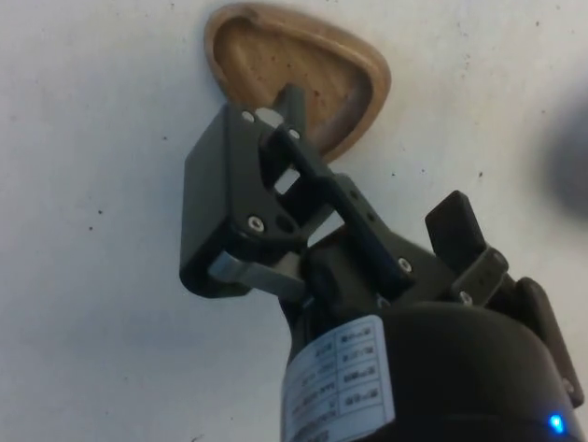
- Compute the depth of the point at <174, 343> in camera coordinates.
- The depth is 424 mm.
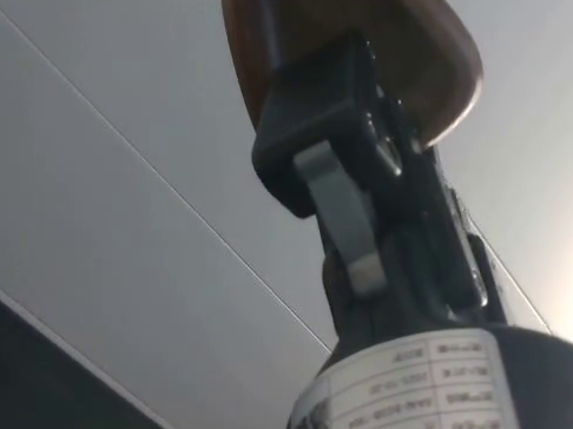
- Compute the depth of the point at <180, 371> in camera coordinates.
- The depth is 1605 mm.
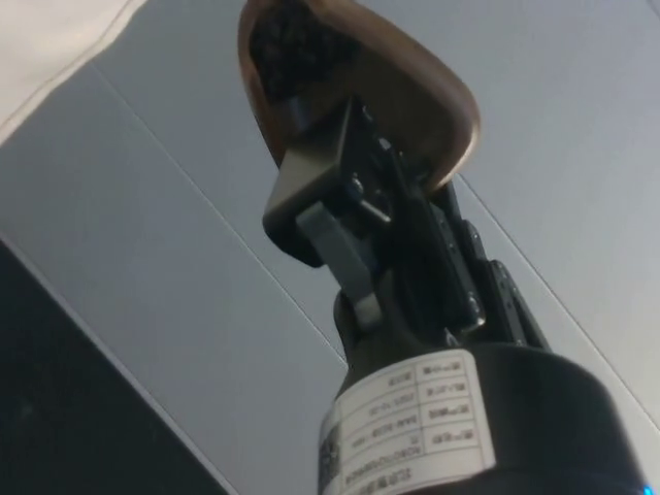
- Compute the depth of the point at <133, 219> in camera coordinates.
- The depth is 1256 mm.
